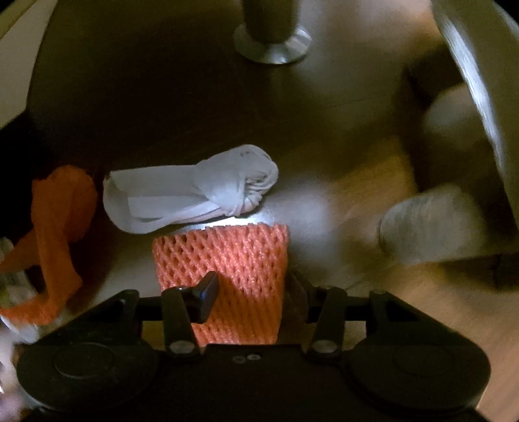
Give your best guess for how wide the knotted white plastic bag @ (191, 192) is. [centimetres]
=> 3.9 centimetres.
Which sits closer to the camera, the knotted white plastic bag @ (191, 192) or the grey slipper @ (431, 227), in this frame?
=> The grey slipper.
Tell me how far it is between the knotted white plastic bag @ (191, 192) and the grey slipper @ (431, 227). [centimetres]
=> 15.2 centimetres.
